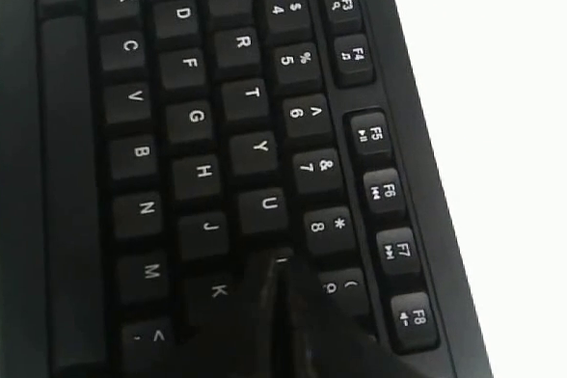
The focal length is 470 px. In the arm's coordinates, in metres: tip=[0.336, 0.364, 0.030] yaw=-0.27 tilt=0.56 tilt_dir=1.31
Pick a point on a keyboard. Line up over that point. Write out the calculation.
Keyboard: at (188, 115)
Going straight down, the gripper lands at: (278, 312)
Offset right in the image: about -0.030 m
Offset up in the image: about 0.061 m
Image right, in the arm's axes = (cos(yaw), sin(yaw)) = (cos(-0.27), sin(-0.27)) = (0.964, -0.267)
Image up, in the arm's axes = (-sin(yaw), cos(yaw)) = (0.267, 0.964)
Move = offset right * image right + offset up * image up = -0.030 * (0.964, -0.267) + 0.061 * (0.267, 0.964) = (-0.013, 0.067) m
New position = tip + move = (0.336, 0.364) + (-0.013, 0.067) = (0.323, 0.431) m
Length of the move = sqrt((-0.013)^2 + 0.067^2) = 0.068 m
Already lined up (within 0.02 m)? 0.068 >= 0.02, so no
